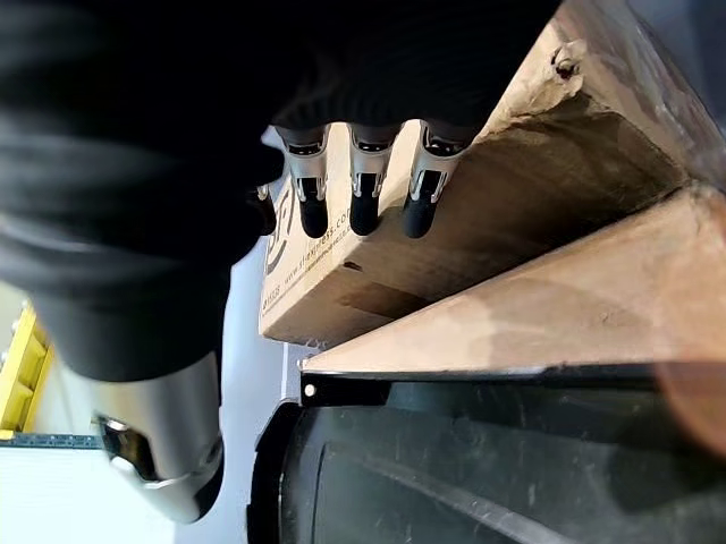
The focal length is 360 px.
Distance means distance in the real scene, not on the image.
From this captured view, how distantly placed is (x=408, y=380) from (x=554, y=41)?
0.435 feet

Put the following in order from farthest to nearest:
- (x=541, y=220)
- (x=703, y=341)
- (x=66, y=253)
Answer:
1. (x=541, y=220)
2. (x=703, y=341)
3. (x=66, y=253)

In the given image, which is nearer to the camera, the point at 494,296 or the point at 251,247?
the point at 251,247

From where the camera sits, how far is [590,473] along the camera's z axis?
11.3cm

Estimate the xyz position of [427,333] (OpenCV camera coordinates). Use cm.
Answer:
(3.3, 1.8, 14.5)

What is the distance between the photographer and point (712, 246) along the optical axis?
0.270 ft

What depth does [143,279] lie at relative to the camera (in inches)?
2.10

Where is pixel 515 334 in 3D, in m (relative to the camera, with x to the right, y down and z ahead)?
(0.054, 0.015, 0.115)

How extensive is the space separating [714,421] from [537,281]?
0.054 meters

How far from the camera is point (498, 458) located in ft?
0.454

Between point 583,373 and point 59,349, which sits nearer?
point 59,349

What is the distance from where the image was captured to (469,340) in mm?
125

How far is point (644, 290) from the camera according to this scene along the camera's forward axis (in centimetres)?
9.5

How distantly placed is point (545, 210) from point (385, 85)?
0.445 feet

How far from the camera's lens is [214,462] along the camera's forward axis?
8.7cm

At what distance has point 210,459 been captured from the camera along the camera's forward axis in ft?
0.280

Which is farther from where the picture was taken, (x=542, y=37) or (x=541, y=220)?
(x=541, y=220)

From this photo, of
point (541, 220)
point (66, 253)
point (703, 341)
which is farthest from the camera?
point (541, 220)

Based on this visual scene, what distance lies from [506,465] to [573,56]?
146mm

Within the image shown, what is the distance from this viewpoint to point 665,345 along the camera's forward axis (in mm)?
89

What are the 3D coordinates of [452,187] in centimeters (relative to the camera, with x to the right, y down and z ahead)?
(4.7, -4.5, 16.0)

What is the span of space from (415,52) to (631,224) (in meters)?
0.079

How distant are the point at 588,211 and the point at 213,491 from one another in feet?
0.618
